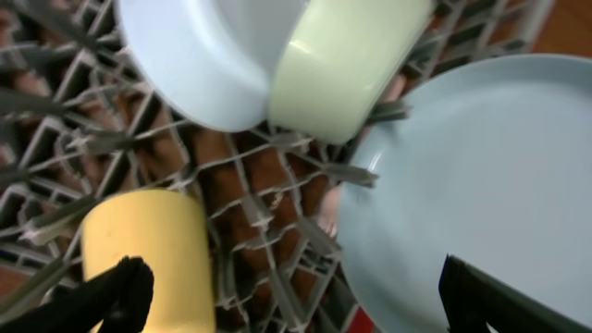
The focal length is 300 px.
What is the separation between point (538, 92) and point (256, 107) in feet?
0.549

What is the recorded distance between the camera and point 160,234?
0.552 feet

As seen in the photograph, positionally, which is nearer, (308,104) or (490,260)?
(308,104)

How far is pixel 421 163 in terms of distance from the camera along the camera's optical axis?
231 millimetres

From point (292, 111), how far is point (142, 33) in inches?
3.23

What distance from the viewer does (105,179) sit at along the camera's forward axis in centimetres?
22.3

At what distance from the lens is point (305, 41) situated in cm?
13.6

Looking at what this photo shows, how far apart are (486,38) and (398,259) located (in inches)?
7.38

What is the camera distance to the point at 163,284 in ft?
0.497

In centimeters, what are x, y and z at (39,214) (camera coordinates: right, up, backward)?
(-18.7, -3.4, -21.6)

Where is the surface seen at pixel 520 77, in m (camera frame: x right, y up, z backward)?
(0.138, 0.055, -0.183)

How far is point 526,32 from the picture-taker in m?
0.207

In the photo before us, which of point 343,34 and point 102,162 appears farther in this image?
point 102,162

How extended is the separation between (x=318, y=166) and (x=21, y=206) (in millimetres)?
226

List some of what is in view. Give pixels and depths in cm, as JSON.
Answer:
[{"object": "cup", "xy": [148, 250], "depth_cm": 16.0}, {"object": "plate", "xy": [472, 185], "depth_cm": 19.8}]

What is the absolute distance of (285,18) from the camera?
0.497 ft

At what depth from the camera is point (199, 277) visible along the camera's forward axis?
6.68 inches

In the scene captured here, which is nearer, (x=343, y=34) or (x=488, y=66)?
(x=343, y=34)
